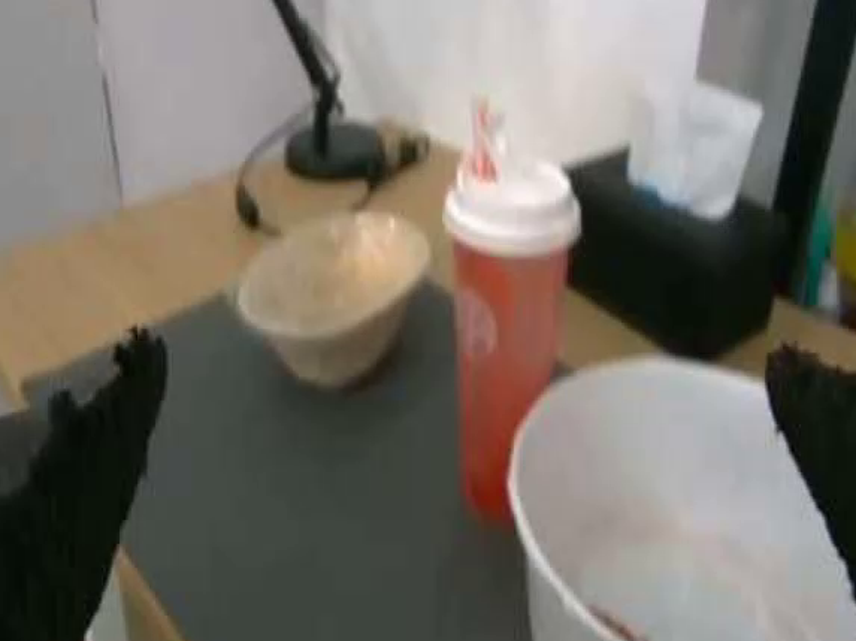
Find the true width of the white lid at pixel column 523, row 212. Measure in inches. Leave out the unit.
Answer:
2.3
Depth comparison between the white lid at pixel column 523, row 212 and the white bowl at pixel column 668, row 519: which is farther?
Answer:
white bowl
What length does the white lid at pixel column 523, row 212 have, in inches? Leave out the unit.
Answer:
3.3
